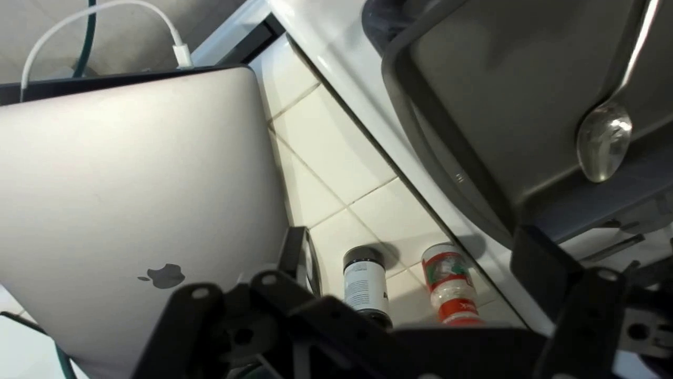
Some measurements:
Relative to the camera, the metal spoon at (603,139) sits at a depth of 30.0 cm.
Relative to the camera, the closed laptop at (158,184) sits at a depth of 31.4 cm.
Relative to the camera, the spot at pixel (349,176) sits at a depth of 35.8 cm.
Relative to the camera, the red-capped shaker at (450,279) sits at a depth of 37.3 cm.
Relative to the camera, the spot at pixel (436,204) sits at a depth of 38.3 cm.
Relative to the camera, the spot at pixel (68,297) sits at a depth of 35.6 cm.
The spot at pixel (510,92) appears at a camera distance of 29.7 cm.
